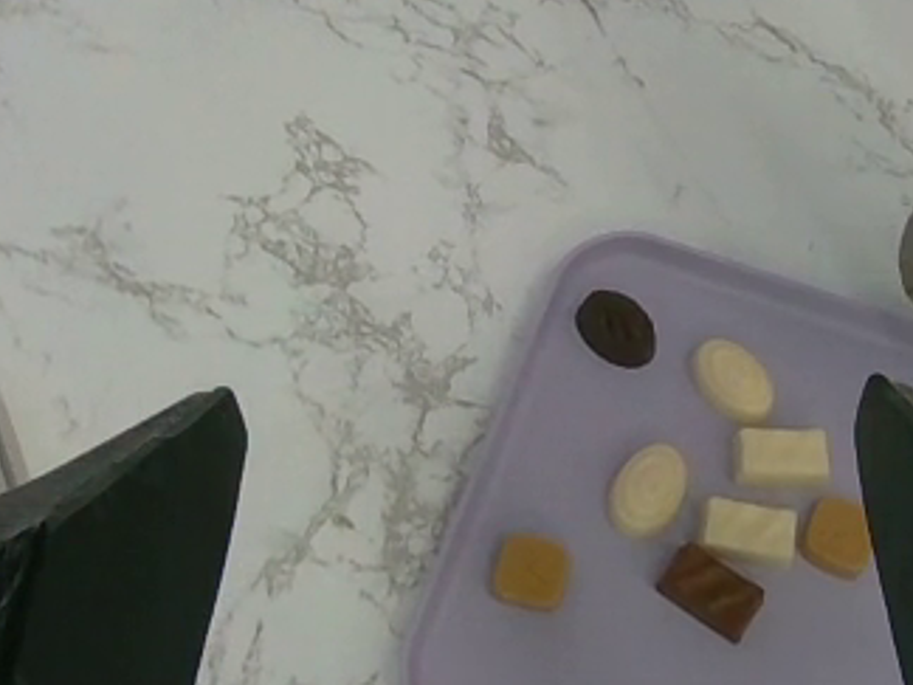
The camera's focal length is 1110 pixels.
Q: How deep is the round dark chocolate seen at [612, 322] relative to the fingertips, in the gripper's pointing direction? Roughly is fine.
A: Roughly 0.19 metres ahead of the tips.
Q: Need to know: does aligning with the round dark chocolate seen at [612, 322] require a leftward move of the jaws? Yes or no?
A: No
